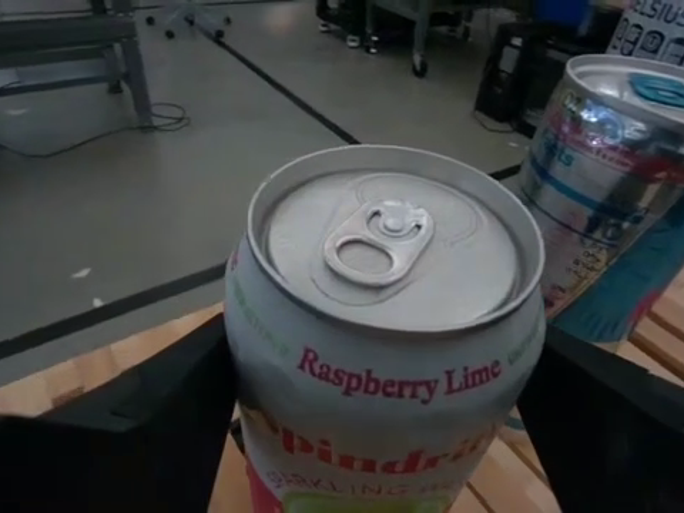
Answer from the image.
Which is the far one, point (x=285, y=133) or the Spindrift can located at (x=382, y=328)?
point (x=285, y=133)
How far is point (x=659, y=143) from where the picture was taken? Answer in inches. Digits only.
4.1
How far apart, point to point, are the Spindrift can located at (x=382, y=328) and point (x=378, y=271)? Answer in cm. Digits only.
1.3
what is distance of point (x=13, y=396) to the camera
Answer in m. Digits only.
0.178
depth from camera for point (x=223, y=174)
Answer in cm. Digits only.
214.9
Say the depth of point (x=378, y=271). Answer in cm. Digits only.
7.9
